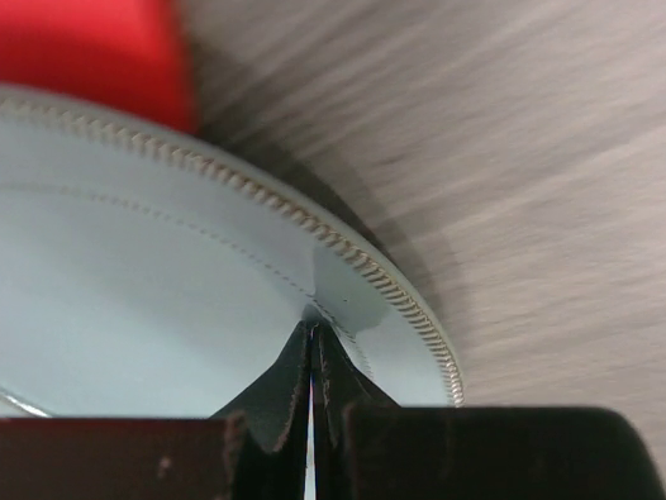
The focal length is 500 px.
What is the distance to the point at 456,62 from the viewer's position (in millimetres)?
95

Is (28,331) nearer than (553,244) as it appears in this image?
No

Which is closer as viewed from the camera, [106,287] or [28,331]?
[106,287]

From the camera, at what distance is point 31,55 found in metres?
0.098

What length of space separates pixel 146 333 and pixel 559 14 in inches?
5.69

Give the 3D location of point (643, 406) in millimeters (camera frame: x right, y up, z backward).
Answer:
(109, -55, -172)

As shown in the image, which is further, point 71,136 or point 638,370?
point 638,370

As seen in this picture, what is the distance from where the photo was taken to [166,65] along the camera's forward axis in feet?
0.329

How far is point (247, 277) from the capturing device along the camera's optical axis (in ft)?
0.440

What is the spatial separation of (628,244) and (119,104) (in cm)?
12.2

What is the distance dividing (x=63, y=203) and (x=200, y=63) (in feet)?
0.171

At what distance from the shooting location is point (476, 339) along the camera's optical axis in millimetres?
156

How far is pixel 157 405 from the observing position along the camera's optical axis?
19.5 cm

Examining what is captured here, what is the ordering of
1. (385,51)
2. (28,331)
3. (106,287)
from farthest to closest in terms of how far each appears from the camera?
(28,331), (106,287), (385,51)

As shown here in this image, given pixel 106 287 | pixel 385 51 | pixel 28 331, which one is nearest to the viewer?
pixel 385 51

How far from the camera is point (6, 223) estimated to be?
132 millimetres

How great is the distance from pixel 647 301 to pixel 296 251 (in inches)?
3.79

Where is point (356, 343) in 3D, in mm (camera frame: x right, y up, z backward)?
(7, -28, -146)

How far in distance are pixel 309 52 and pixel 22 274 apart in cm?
11.3

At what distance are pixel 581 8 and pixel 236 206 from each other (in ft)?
0.248

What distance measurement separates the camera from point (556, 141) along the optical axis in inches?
4.10

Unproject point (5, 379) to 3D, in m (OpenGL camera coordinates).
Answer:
(-0.135, -0.053, -0.199)

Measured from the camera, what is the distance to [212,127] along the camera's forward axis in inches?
4.44
